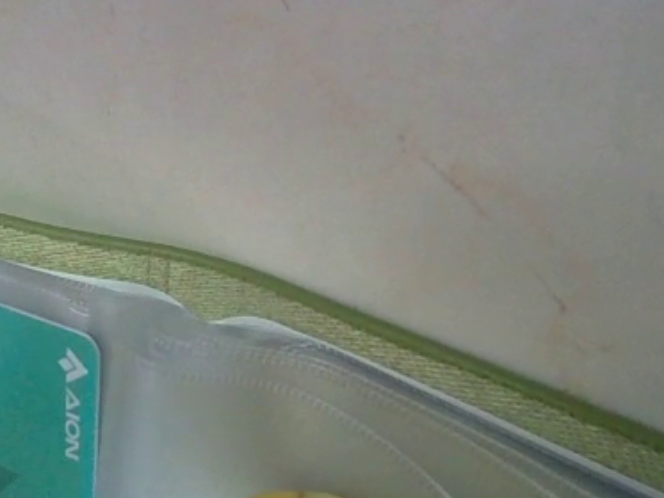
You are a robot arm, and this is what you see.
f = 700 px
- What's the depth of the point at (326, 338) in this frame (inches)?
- About 3.5 in from the camera.
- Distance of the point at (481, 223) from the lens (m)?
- It's 0.077 m away.
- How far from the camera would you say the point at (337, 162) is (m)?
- It's 0.085 m away.
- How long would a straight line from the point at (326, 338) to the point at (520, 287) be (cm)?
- Somewhere around 2.5 cm.
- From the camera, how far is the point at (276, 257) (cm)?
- About 9.3 cm.
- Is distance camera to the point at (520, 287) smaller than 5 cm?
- no
